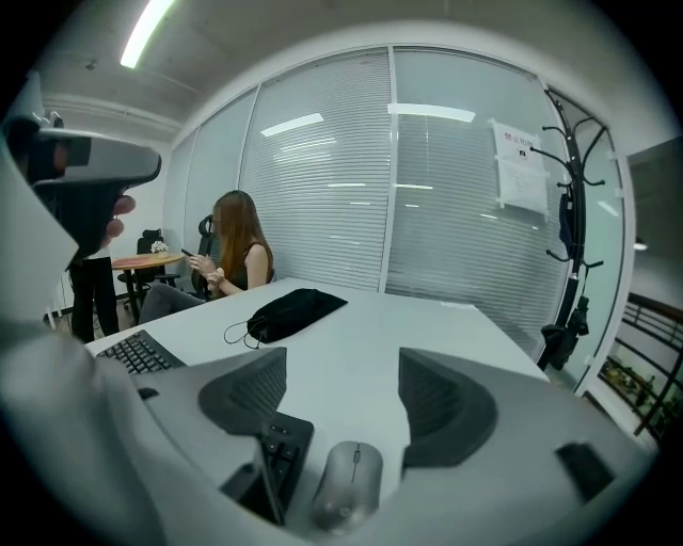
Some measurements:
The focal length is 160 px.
how far away is the point at (428, 210) from the camera in this shot
26 inches
nearer the camera? the point at (254, 275) or the point at (422, 344)
The point at (422, 344)
Estimate depth: the point at (355, 223).
30 inches
What's the distance between the point at (358, 134) and the point at (422, 344)?
37 inches
Checking: how far is the point at (358, 134) from my camera right now?
27 inches
Please tell me the depth of the point at (301, 154) as seen from the camera.
31 inches
Camera-to-point at (410, 279) range?
29 inches
